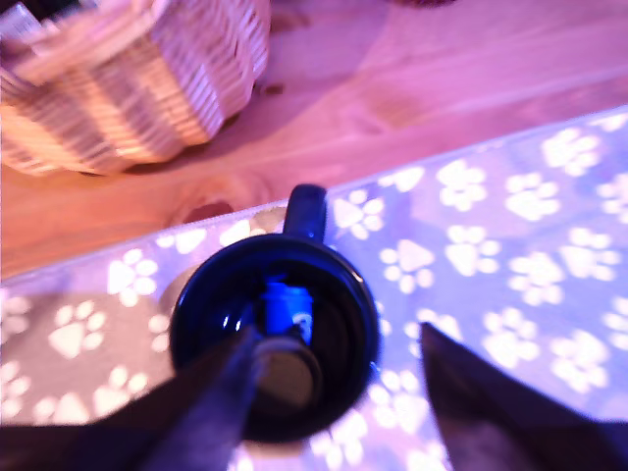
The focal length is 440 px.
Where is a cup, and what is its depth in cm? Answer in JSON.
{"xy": [317, 373], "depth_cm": 17.7}
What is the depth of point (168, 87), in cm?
21.2
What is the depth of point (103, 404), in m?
0.252
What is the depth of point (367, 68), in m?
0.311
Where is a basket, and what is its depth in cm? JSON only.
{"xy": [135, 82], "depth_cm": 20.1}
